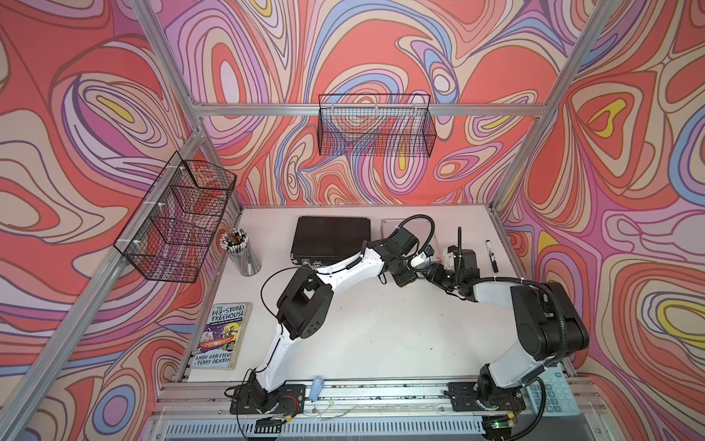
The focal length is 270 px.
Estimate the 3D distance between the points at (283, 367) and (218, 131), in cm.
83.4
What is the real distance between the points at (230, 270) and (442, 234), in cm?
82.2
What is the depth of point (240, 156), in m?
1.06
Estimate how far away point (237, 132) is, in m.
0.98
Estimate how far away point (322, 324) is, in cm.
57.6
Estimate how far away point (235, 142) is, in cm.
100.6
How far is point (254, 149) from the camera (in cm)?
104.0
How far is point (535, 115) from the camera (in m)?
0.92
